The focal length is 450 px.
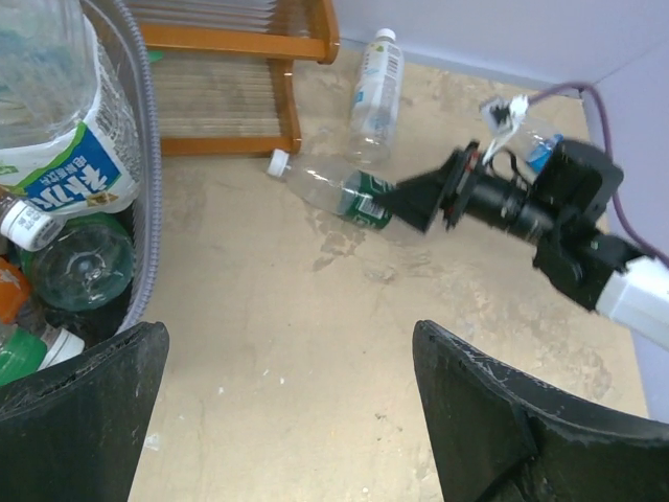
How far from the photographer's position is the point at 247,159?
0.57 metres

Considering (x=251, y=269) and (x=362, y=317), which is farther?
(x=362, y=317)

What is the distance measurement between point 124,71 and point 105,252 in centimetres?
11.0

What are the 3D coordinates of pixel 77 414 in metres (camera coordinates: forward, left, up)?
(0.088, 0.052, -0.033)

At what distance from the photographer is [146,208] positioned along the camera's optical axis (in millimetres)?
227

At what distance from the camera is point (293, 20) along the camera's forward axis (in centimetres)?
51.8

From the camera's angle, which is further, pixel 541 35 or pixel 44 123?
pixel 541 35

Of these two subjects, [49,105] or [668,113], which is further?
[668,113]

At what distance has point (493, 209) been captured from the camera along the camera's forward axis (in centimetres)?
51.9

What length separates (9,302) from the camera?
22.5 centimetres

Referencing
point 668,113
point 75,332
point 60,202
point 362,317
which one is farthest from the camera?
point 668,113

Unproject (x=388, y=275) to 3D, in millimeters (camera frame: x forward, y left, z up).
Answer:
(614, -72, -33)

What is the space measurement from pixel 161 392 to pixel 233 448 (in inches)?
3.91

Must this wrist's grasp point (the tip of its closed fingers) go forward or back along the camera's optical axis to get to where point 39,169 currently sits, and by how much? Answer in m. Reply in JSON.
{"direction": "forward", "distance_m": 0.024}

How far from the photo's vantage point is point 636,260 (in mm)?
446

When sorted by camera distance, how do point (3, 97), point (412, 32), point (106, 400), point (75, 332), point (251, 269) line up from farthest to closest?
point (412, 32) → point (251, 269) → point (75, 332) → point (3, 97) → point (106, 400)

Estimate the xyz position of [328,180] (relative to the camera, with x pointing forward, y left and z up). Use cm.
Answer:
(60.7, 0.9, 9.4)

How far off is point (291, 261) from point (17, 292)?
348 millimetres

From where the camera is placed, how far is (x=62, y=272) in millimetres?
260

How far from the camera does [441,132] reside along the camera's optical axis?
715mm

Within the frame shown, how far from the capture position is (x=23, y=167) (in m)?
0.17

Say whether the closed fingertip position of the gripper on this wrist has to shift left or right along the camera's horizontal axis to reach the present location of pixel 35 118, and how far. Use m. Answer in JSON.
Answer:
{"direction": "left", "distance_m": 0.086}

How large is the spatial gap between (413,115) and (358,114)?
13.2 centimetres

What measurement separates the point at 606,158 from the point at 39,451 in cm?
51.0

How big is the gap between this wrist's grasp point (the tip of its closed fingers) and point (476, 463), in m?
0.07

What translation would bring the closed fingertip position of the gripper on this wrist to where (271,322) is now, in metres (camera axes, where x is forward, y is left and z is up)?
(0.385, 0.060, -0.060)
